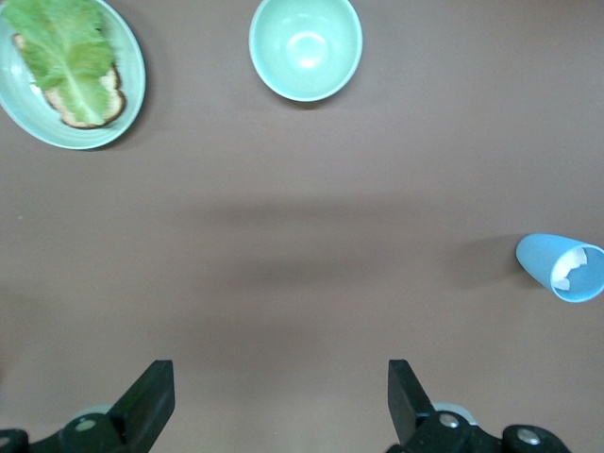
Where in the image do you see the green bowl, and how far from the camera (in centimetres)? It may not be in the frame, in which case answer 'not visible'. (305,45), 47 centimetres
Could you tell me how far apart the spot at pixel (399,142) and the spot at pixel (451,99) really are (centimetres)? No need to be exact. Approx. 9 centimetres.
